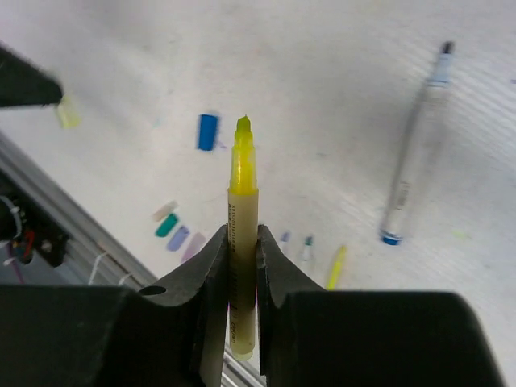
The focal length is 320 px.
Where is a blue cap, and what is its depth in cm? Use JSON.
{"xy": [208, 122], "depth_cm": 27.9}
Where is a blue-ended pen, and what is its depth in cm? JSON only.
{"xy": [425, 131], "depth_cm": 20.5}
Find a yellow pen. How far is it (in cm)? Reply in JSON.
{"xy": [243, 193], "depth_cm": 11.3}
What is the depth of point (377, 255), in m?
0.253
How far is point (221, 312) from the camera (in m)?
0.101
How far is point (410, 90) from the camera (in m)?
0.214
